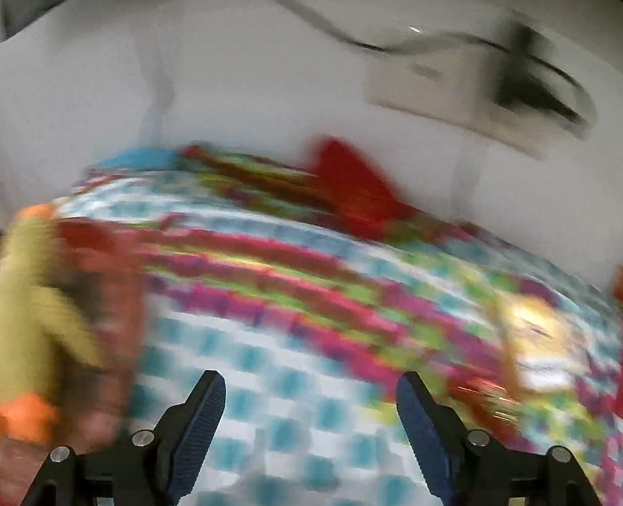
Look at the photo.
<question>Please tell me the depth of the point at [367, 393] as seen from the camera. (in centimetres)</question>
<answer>19.2 cm.</answer>
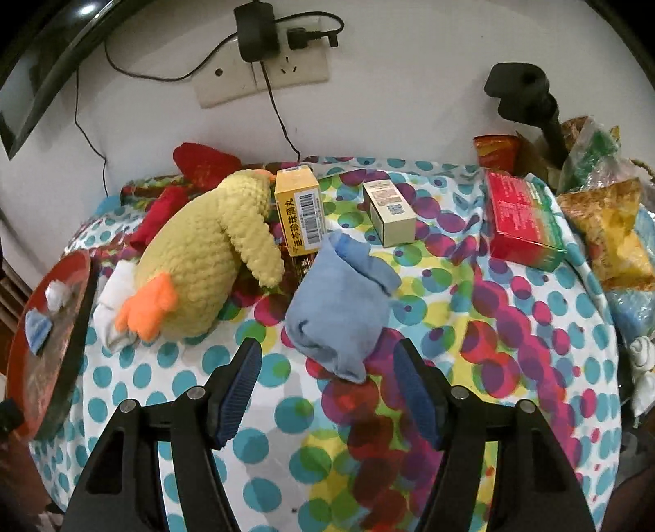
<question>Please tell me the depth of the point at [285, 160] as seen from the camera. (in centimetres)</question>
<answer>32.4 cm.</answer>
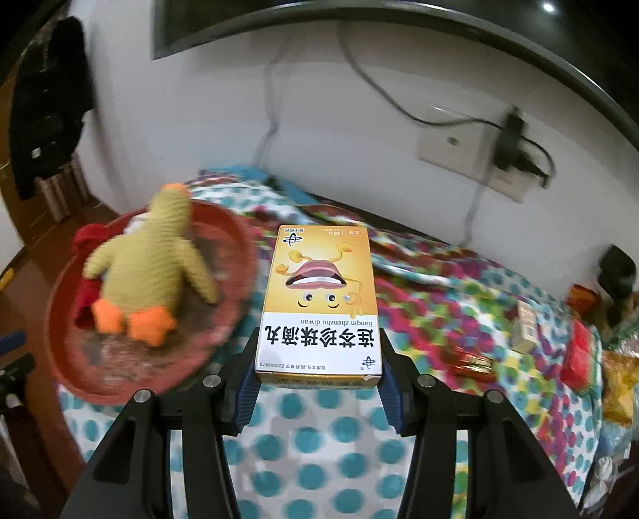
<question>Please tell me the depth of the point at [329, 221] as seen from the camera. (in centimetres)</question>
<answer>34.6 cm.</answer>
